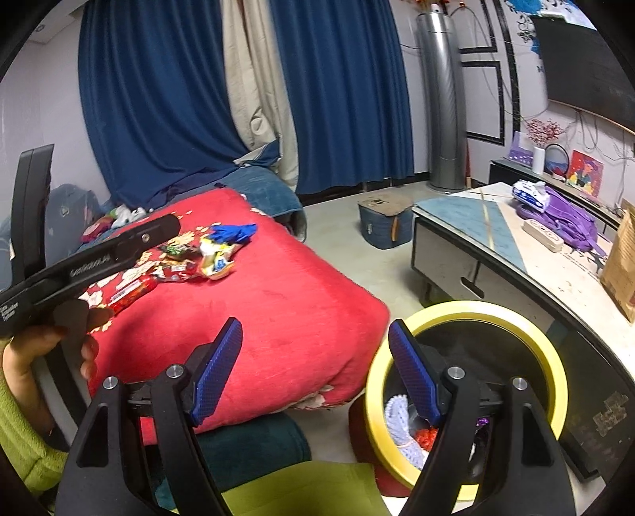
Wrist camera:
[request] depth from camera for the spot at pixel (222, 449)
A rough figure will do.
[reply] 0.2 m or so.
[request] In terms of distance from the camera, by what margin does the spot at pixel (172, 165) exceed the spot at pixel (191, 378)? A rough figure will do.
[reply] I'd say 1.4 m.
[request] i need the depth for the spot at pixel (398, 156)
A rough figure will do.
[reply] I'd estimate 2.0 m.
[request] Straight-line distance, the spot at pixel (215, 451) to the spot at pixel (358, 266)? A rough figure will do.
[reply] Just about 1.2 m.
